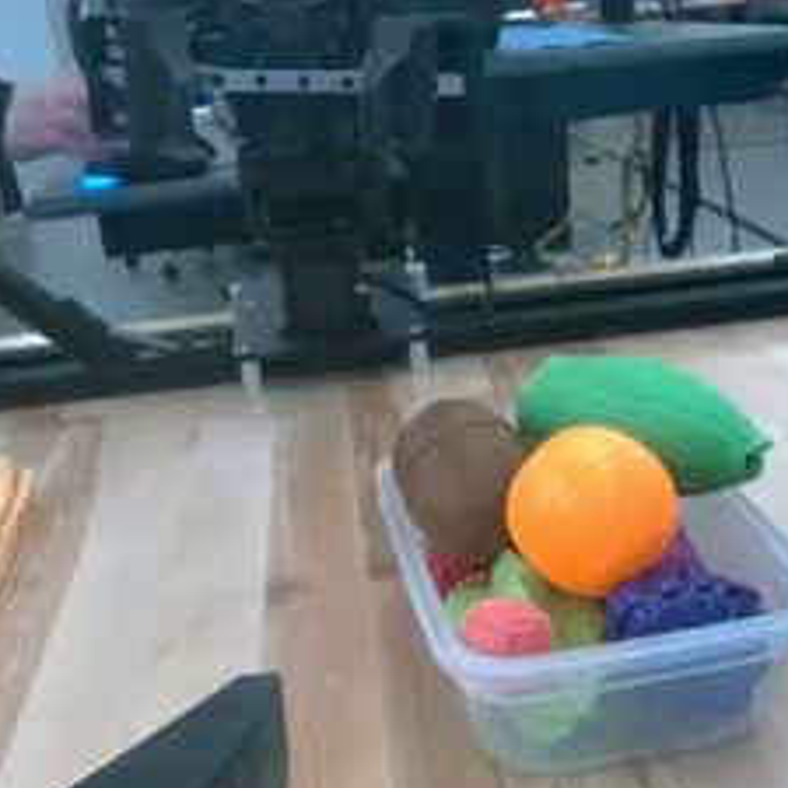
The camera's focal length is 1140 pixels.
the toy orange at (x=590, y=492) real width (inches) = 2.0
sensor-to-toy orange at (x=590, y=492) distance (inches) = 13.7
